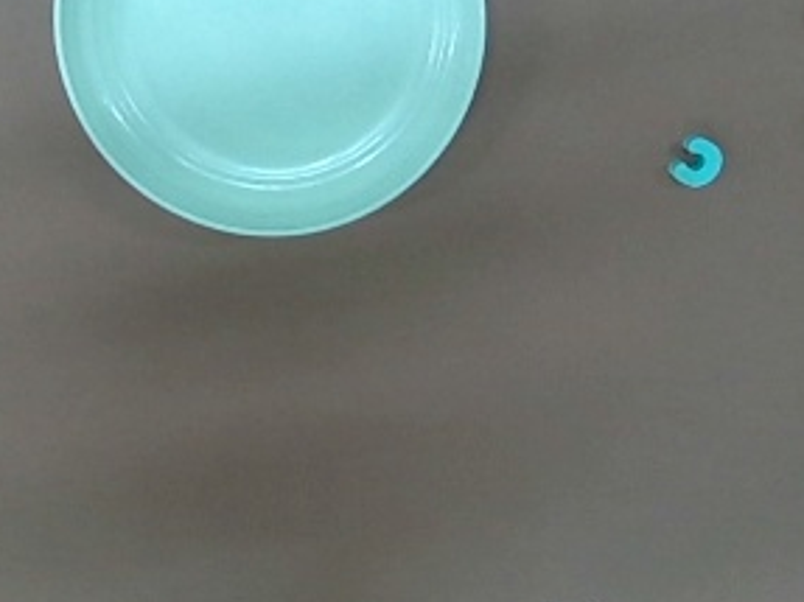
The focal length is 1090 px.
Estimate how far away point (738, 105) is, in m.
0.54
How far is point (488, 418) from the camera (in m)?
0.59
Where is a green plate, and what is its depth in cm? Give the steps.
Location: (270, 18)
Edges: (54, 21), (486, 21)
Size in pixels = 486 - 54 = 432 px
Physical size ≈ 19.8 cm
Distance from the camera = focal length · physical size / size in pixels = 1090 · 19.8 / 432 = 50.0 cm
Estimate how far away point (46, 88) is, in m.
0.53
